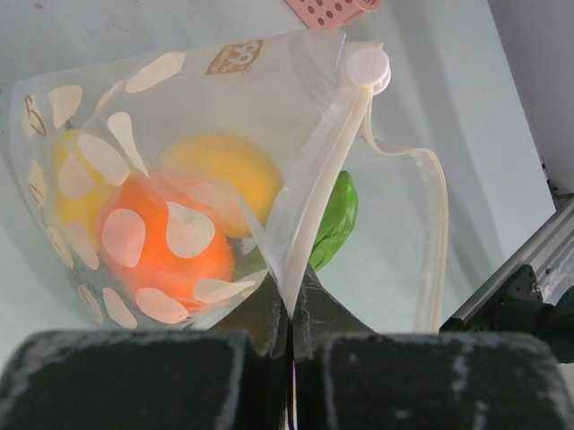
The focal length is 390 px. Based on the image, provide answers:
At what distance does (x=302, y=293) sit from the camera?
10.5cm

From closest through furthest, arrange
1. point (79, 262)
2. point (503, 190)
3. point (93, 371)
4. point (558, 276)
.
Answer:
point (93, 371) < point (79, 262) < point (503, 190) < point (558, 276)

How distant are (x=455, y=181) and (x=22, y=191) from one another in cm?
47.3

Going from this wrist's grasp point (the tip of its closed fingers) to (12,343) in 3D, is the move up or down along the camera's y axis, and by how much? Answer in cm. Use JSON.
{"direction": "down", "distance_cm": 7.0}

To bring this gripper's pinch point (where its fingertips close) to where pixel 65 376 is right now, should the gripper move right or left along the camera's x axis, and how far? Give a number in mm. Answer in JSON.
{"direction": "left", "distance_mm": 21}

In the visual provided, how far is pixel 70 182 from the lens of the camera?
0.799ft

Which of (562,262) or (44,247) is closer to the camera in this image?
(44,247)

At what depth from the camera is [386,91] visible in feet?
1.497

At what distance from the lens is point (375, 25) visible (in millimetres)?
455

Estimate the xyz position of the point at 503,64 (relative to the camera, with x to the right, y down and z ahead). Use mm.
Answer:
(331, -230, 577)

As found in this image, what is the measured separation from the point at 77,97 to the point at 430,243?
40.3 cm

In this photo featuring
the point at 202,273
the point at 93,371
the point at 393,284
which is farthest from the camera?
the point at 393,284

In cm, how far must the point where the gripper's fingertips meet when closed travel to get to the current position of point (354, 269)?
28.1

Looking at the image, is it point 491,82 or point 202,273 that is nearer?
point 202,273

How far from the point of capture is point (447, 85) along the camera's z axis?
51.1cm

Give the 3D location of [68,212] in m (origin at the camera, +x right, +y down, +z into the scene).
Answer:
(-0.139, -0.001, 0.248)

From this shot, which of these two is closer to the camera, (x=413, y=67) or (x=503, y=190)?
(x=413, y=67)

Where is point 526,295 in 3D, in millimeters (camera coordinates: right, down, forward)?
(351, 117, 550)

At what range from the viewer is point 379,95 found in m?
0.452

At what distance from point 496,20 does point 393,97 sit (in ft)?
1.039

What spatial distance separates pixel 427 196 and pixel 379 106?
128 mm

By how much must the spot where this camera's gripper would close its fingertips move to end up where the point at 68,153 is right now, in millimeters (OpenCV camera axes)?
(-140, -58, 96)

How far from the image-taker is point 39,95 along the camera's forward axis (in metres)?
0.275

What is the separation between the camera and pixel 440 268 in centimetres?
47.2

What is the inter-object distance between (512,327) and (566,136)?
14.34 inches

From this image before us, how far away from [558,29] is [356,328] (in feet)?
2.314

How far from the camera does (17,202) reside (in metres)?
0.276
